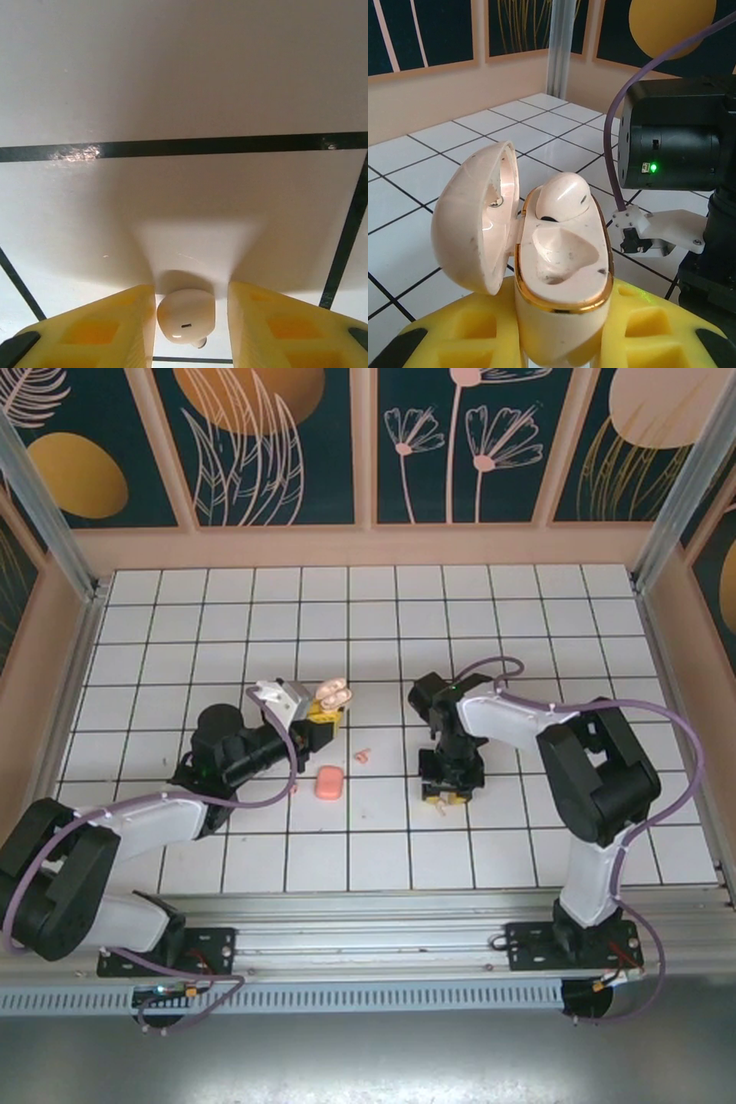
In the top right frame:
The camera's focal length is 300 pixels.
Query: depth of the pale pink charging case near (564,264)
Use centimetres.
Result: In camera coordinates, the pale pink charging case near (564,264) has a depth of 7.2cm.
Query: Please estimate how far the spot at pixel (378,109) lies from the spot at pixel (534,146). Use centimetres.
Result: distance from the spot at pixel (378,109) to the spot at pixel (534,146) is roughly 26.8cm
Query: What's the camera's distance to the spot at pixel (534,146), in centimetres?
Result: The distance from the camera to the spot at pixel (534,146) is 55.9cm.
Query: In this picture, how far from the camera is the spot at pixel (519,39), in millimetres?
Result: The spot at pixel (519,39) appears at a camera distance of 689mm.
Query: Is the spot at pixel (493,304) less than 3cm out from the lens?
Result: no
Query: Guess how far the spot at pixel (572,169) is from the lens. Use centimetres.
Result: The range from the camera to the spot at pixel (572,169) is 50.5cm.
